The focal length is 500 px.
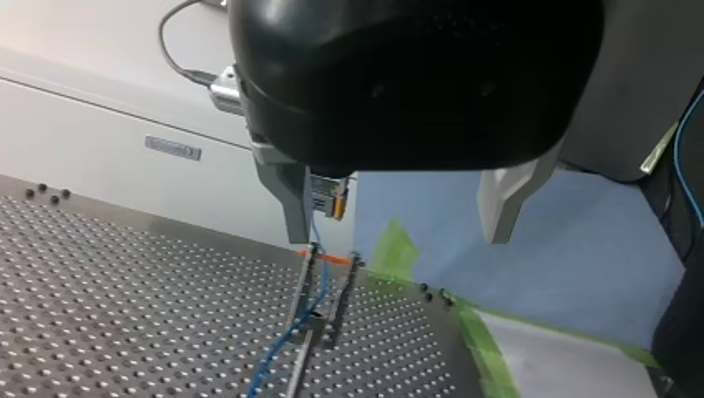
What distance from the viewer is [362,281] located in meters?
0.687

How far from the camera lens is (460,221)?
3.376 ft

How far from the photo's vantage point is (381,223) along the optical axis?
100.7cm

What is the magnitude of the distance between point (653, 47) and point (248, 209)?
97.1 cm

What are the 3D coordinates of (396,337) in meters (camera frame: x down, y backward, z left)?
(0.138, -0.568, -0.043)

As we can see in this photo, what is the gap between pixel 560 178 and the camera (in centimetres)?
116.1

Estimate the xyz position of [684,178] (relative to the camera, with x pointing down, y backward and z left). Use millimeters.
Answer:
(-77, -1065, -688)

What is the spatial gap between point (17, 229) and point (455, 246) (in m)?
0.709

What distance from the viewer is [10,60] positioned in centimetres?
110.5

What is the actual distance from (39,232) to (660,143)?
118.8 centimetres

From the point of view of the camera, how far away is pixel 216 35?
126.3 centimetres

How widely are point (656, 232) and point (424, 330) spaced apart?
2.344 ft

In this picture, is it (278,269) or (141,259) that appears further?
(278,269)

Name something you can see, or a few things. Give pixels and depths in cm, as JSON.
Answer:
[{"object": "post", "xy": [342, 291], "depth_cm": 29.6}]

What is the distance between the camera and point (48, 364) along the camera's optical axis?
14.57 inches

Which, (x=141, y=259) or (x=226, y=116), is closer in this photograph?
(x=141, y=259)

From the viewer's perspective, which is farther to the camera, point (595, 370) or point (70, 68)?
point (70, 68)

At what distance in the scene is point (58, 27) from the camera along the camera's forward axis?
3.835 feet
